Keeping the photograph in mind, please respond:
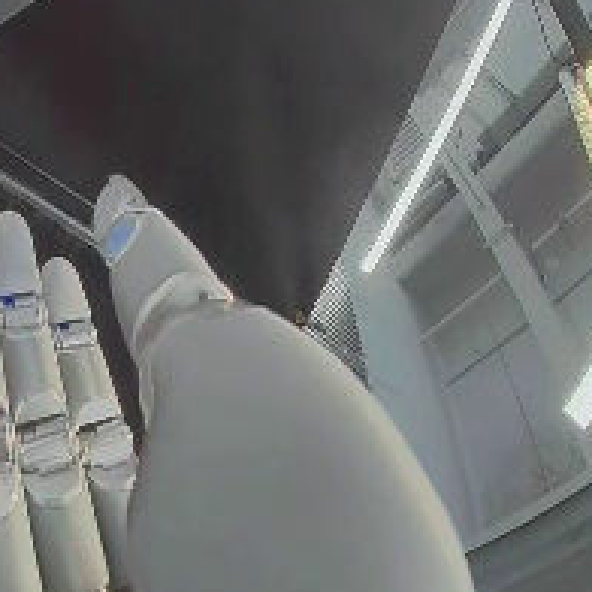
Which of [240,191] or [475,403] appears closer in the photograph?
[240,191]

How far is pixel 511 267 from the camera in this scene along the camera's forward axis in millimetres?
2390

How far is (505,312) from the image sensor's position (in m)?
2.749

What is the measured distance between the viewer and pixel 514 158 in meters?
2.940

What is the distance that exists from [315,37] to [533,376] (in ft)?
7.242

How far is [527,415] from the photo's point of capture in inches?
95.57

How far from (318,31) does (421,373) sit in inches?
78.35

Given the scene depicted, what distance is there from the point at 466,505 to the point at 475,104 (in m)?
2.638

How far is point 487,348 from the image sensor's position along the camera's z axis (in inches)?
109.29

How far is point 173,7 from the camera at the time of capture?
40.07 inches

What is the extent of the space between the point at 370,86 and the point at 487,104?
261.7 cm

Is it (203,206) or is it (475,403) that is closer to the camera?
(203,206)

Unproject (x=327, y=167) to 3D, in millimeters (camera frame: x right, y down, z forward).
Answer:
(112, -339, 1358)

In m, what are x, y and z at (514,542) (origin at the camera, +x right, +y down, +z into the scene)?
(1.101, 0.888, 1.727)

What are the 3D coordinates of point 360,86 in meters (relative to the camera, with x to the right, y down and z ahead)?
(0.231, -0.550, 1.312)

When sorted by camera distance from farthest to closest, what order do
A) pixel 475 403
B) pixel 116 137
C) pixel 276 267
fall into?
pixel 475 403, pixel 276 267, pixel 116 137

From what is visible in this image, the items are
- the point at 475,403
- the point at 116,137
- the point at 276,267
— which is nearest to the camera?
the point at 116,137

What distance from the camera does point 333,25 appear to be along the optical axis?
3.982ft

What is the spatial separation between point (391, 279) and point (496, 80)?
175.6 cm

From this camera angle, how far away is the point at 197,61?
1.095 m

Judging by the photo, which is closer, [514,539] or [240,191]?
[240,191]

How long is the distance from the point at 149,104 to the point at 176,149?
5.33 inches

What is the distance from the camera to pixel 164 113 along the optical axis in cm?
110.5
